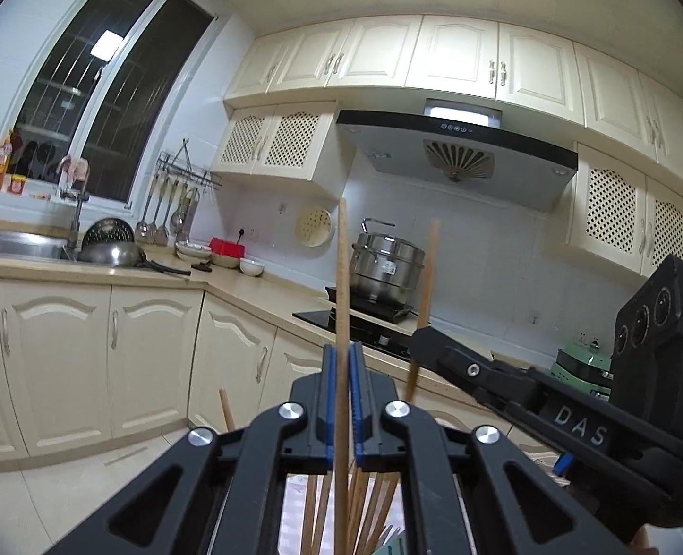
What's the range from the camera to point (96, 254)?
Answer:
around 78.3 centimeters
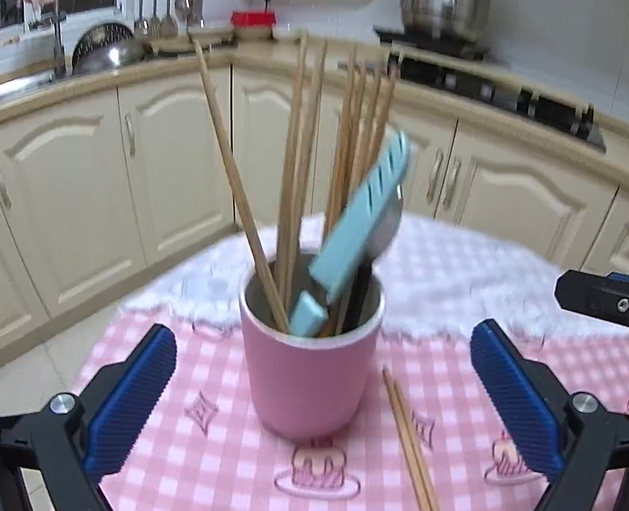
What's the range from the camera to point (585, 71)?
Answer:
around 86.5 centimeters
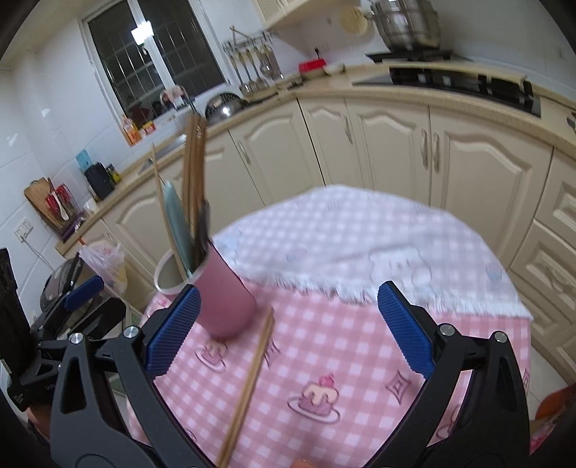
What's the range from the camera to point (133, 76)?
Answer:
around 107.6 centimeters
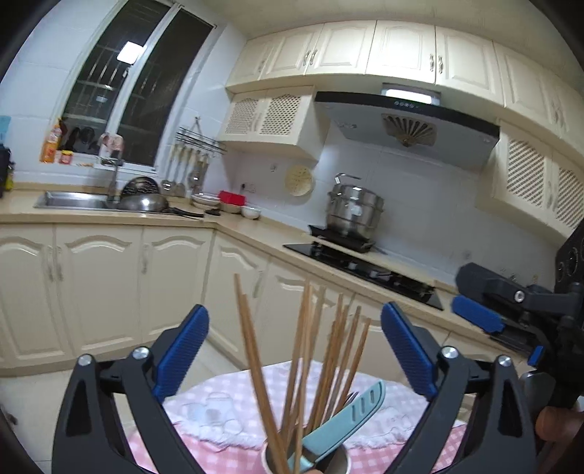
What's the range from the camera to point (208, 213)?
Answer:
around 135.4 centimeters
